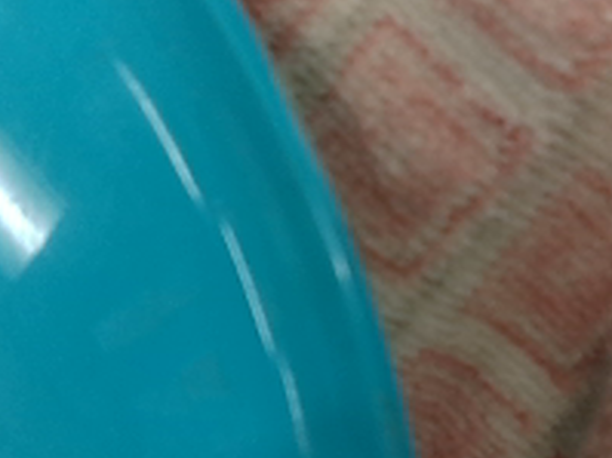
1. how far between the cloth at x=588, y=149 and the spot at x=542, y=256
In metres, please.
0.011 metres
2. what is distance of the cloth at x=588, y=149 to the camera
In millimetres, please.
84 millimetres
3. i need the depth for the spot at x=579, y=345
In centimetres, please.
8.8 centimetres
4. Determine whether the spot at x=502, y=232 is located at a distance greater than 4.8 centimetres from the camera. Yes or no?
yes
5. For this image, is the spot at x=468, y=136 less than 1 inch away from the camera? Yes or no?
no
